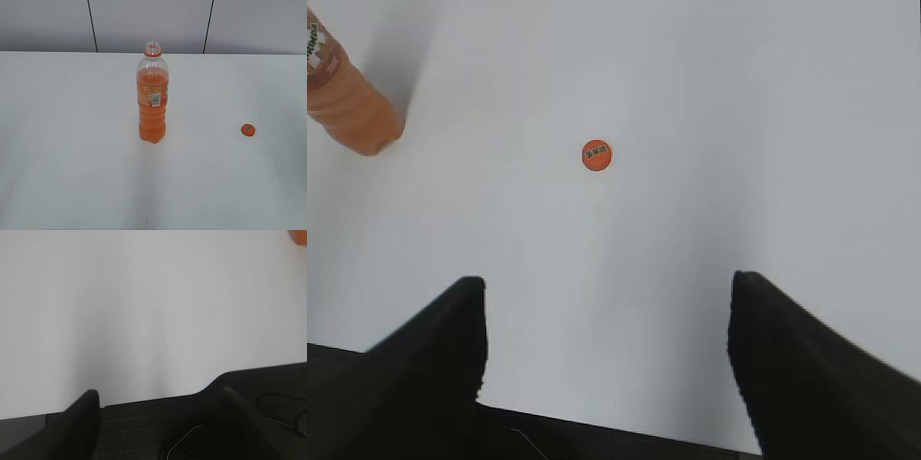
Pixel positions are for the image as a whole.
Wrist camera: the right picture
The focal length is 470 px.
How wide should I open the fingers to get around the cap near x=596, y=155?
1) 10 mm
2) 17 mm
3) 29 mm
3) 29 mm
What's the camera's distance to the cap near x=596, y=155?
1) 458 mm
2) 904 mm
1) 458 mm
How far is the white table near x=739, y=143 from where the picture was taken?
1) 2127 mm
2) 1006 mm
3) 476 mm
3) 476 mm
